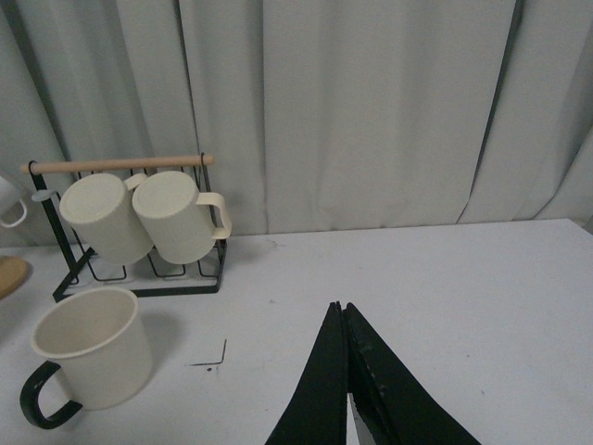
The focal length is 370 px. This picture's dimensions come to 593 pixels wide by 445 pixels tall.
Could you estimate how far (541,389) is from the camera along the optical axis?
37.1 cm

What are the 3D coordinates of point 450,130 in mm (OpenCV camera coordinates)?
(223, -140, 533)

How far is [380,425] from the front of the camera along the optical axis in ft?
0.214

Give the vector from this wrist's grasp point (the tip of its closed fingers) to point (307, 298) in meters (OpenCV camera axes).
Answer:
(0.005, 0.074, 0.401)

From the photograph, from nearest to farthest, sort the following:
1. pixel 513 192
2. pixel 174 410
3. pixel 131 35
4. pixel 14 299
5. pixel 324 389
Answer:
pixel 324 389 < pixel 174 410 < pixel 131 35 < pixel 14 299 < pixel 513 192

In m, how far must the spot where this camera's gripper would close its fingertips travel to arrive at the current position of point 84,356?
0.301

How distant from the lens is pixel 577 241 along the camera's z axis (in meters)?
0.605

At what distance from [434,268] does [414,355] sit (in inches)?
7.03

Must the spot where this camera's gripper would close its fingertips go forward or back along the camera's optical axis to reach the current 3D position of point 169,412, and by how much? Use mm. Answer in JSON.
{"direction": "forward", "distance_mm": 259}

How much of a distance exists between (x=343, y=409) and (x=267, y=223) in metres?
0.572

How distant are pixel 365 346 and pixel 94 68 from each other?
20.56 inches

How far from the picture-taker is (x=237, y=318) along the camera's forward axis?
1.543 feet

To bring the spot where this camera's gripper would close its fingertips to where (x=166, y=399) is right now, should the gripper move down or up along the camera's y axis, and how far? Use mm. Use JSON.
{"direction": "down", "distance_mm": 152}

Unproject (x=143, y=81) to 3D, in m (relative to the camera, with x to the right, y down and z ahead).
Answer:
(-0.197, -0.186, 0.468)

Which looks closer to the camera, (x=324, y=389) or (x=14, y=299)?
(x=324, y=389)

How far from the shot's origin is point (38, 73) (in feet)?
1.576

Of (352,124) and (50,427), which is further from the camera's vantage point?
(352,124)

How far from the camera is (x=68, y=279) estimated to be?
0.529 meters

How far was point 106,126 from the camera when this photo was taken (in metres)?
0.505

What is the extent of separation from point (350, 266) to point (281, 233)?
14.6 cm

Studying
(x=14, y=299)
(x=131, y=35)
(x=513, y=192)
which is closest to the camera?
(x=131, y=35)

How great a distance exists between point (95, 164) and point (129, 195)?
0.084 meters

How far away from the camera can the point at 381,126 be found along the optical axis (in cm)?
52.8

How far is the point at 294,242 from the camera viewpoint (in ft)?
2.049

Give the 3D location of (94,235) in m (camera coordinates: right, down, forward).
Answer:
(-0.237, 0.010, 0.427)

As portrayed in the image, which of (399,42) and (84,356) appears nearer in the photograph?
(84,356)

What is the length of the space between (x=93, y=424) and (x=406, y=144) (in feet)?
1.687
